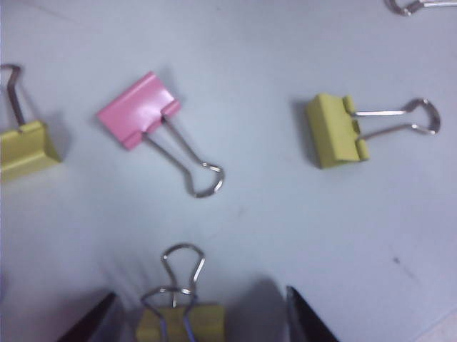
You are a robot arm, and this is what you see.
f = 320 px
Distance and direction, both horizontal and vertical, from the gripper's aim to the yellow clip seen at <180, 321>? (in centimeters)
0.7 left and 0.7 down
